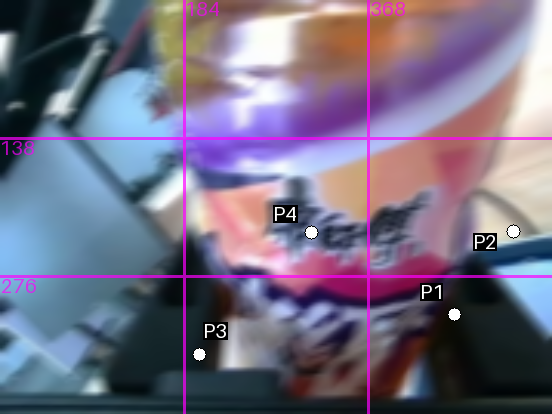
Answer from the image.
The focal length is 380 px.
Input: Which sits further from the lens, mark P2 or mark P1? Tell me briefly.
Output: Mark P2, I'd say.
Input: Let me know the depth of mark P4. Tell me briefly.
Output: Somewhere near 6.4 cm.
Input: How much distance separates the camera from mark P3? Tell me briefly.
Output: Estimated at 7.2 cm.
